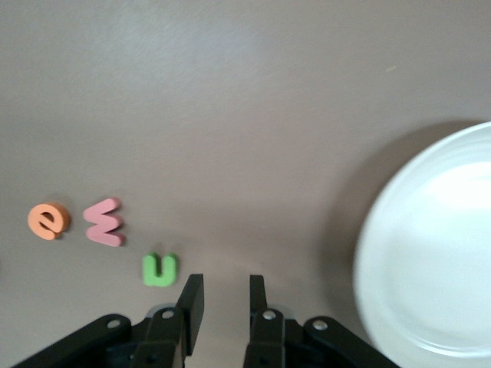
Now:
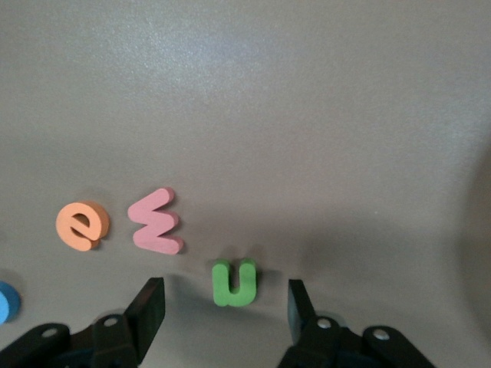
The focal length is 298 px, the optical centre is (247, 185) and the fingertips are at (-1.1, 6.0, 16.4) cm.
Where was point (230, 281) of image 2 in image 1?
[156, 268]
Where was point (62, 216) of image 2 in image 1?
[33, 213]
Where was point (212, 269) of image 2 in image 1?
[143, 259]
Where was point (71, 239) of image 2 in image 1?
[39, 230]
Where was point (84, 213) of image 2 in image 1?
[50, 212]
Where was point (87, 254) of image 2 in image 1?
[50, 242]
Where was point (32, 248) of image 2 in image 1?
[8, 234]
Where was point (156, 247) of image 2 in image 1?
[103, 240]
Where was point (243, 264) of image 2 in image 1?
[166, 257]
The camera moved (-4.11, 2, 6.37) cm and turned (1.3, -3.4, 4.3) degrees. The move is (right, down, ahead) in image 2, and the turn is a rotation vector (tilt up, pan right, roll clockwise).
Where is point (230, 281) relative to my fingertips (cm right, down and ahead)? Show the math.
In image 1: (156, 268)
Lens distortion: small
Without the rotation = (156, 268) rotated by (-1.3, 3.4, -4.3) degrees = (181, 280)
Shift in x = 181 - 230 = -49 px
Pixels from centre = 181 - 247 = -66 px
Depth = (focal length * move right - pixels from centre * move ahead) / shift = (298 * (-4.11) - (-66) * 6.37) / (-49) = (-1224.78 - (-420.42)) / (-49) = -804.36 / (-49) = 16.4 cm
Right of the camera = (x - centre x) * depth / focal length = (230 - 247) * 16.4 / 298 = -0.9 cm
Down from the camera = (y - centre y) * depth / focal length = (281 - 185) * 16.4 / 298 = 5.3 cm
From the fingertips = (right, down, depth) - fingertips = (-0.9, 5.3, 16.4) - (-1.1, 6.0, 16.4) = (0.2, -0.7, 0.0) cm
Between the fingers? yes
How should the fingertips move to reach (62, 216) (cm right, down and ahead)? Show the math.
In image 1: (33, 213)
Lens distortion: small, but the parallax is too slight for a reliable depth
Depth by eye ≈ 15.8 cm
Right of the camera = (x - centre x) * depth / focal length = (62 - 247) * 15.8 / 298 = -9.8 cm
Down from the camera = (y - centre y) * depth / focal length = (216 - 185) * 15.8 / 298 = 1.6 cm
From the fingertips = (right, down, depth) - fingertips = (-9.8, 1.6, 15.8) - (-1.1, 6.0, 16.4) = (-8.7, -4.4, -0.6) cm
Between the fingers? no
